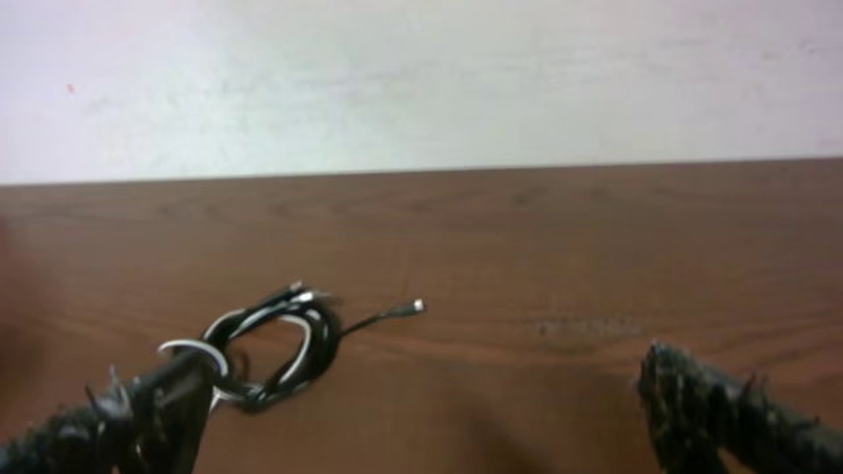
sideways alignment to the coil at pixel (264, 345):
left: 6 in
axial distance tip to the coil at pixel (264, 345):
9 in
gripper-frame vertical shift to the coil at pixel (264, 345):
down: 7 in
